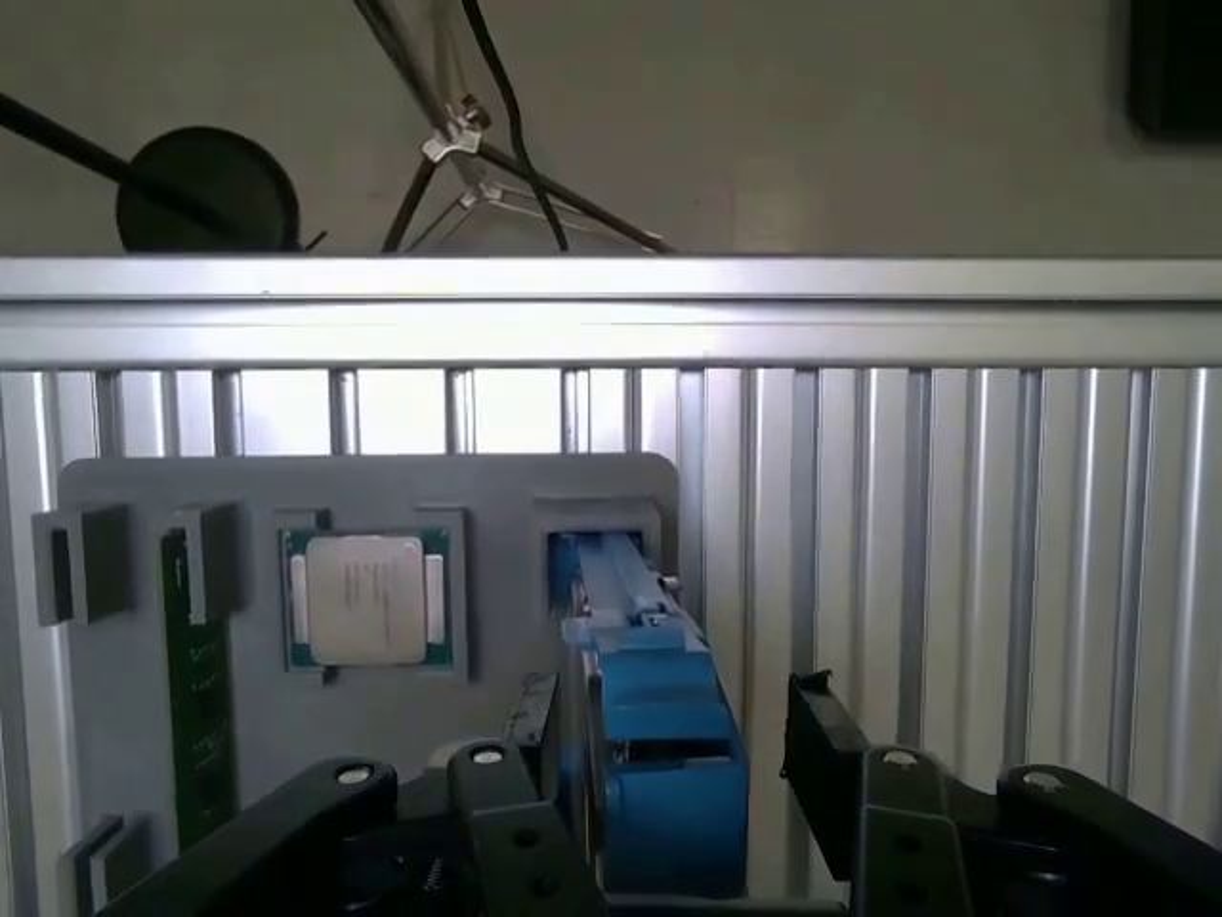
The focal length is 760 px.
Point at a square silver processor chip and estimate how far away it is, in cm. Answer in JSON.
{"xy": [367, 610], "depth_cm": 24.6}
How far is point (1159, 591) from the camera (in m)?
0.28
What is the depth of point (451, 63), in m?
1.02
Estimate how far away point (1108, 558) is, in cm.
27.8
